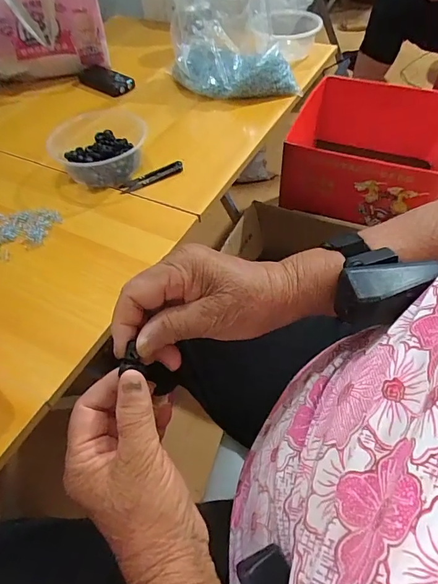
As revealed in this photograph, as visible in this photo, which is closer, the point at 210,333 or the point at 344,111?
the point at 210,333

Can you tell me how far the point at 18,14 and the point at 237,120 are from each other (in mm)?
411

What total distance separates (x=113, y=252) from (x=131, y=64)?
20.25 inches

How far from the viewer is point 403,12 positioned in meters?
1.162

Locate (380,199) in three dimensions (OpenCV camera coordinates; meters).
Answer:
(0.353, -0.203, 0.891)

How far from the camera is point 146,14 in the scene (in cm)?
99.4

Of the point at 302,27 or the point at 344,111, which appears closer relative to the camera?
the point at 302,27

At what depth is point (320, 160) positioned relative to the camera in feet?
2.910

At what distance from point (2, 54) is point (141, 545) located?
0.863 m

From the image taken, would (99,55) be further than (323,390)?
Yes

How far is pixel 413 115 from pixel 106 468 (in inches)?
44.67

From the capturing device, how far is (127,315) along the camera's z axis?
0.875ft

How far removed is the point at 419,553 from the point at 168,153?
715 mm

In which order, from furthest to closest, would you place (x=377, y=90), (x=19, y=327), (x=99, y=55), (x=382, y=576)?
(x=377, y=90)
(x=99, y=55)
(x=19, y=327)
(x=382, y=576)

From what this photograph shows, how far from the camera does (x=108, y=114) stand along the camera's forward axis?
0.618m

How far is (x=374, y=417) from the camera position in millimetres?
198

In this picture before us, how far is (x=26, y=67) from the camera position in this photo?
78.1cm

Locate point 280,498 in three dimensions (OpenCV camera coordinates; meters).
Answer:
(0.038, 0.127, 0.250)

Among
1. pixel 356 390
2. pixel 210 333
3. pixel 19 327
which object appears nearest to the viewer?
pixel 356 390

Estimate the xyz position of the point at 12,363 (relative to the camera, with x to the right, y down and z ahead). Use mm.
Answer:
(-218, 75, 429)

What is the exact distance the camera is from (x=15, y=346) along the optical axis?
0.443 meters

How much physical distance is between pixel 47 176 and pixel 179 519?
21.48 inches

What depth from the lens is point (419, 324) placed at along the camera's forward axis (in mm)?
217
